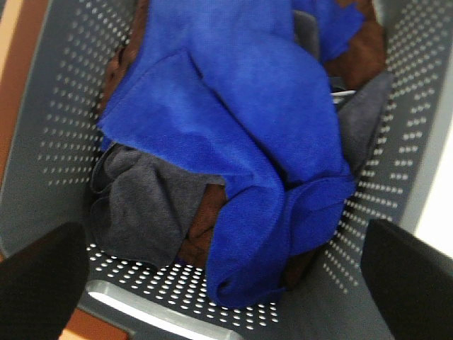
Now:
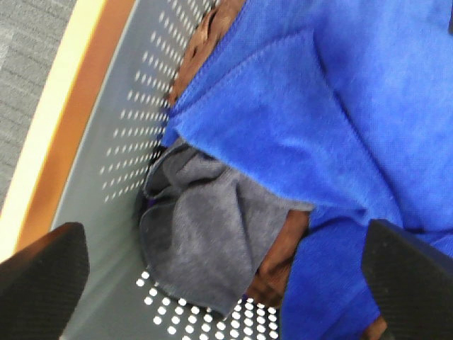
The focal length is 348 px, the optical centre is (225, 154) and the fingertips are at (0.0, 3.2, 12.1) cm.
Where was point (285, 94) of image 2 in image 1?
[174, 94]
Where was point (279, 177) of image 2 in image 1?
[184, 156]
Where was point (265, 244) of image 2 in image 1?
[189, 213]
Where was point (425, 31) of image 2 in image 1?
[261, 38]
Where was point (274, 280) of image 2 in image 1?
[201, 241]
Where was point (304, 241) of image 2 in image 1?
[222, 209]
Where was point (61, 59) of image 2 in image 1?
out of view
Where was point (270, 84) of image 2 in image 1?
[163, 89]
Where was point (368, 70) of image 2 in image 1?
[224, 69]
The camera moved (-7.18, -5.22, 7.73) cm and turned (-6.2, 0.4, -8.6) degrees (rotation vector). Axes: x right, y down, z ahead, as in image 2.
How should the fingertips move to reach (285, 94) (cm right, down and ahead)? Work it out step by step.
Same point in image 1: (174, 94)
Lens distortion: small
With the camera's turn undone = (174, 94) rotated by (6.2, -0.4, 8.6) degrees = (183, 47)
Parallax in x = 183 − 285 = -102 px
Pixels from centre = 183 − 225 = -42 px
Depth = (focal length × move right − pixels from centre × move ahead) / parallax = (348 × (-7.18) − (-42) × 7.73) / (-102) = (-2498.64 − (-324.66)) / (-102) = -2173.98 / (-102) = 21.3 cm
Right of the camera = (x − centre x) × depth / focal length = (285 − 225) × 21.3 / 348 = 3.7 cm
Down from the camera = (y − centre y) × depth / focal length = (94 − 154) × 21.3 / 348 = -3.7 cm
From the fingertips = (right, down, depth) − fingertips = (3.7, -3.7, 21.3) − (0.0, 3.2, 12.1) = (3.7, -6.9, 9.2) cm
Would closing now pinch that exact spot? no
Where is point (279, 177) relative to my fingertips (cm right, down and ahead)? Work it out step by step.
Same point in image 1: (184, 156)
Lens distortion: small
With the camera's turn undone = (184, 156) rotated by (6.2, -0.4, 8.6) degrees = (184, 112)
Parallax in x = 184 − 279 = -95 px
Pixels from centre = 184 − 225 = -41 px
Depth = (focal length × move right − pixels from centre × move ahead) / parallax = (348 × (-7.18) − (-41) × 7.73) / (-95) = (-2498.64 − (-316.93)) / (-95) = -2181.71 / (-95) = 23.0 cm
Right of the camera = (x − centre x) × depth / focal length = (279 − 225) × 23.0 / 348 = 3.6 cm
Down from the camera = (y − centre y) × depth / focal length = (177 − 154) × 23.0 / 348 = 1.5 cm
From the fingertips = (right, down, depth) − fingertips = (3.6, 1.5, 23.0) − (0.0, 3.2, 12.1) = (3.6, -1.7, 10.9) cm
Would closing now pinch that exact spot? no
